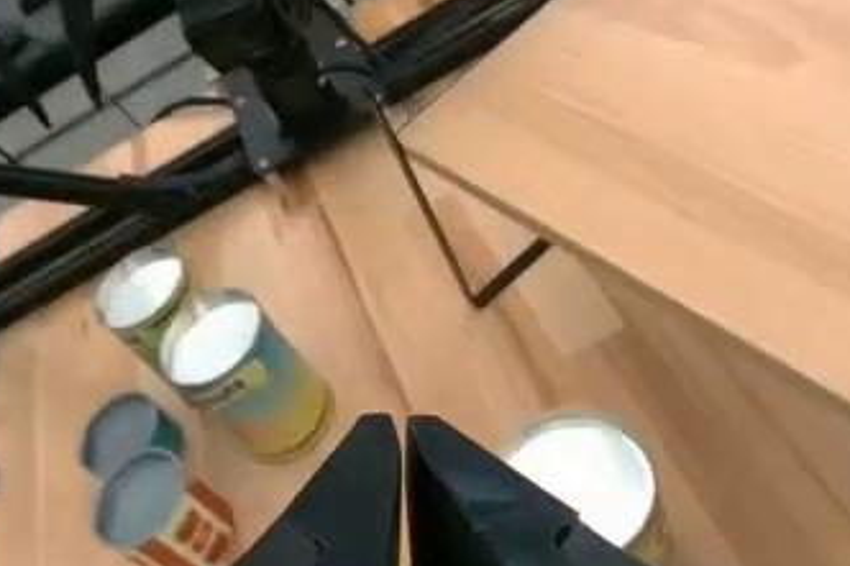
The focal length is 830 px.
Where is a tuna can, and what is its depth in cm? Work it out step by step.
Position in the image: (577, 454)
Edge pixels: (539, 426), (663, 524)
Size in pixels = √((663 - 539)² + (524 - 426)²) = 158 px
Physical size ≈ 6.2 cm
Depth = focal length · physical size / size in pixels = 830 · 6.2 / 158 = 32.6 cm
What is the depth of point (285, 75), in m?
0.670
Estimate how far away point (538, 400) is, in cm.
47.7
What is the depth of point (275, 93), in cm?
68.3
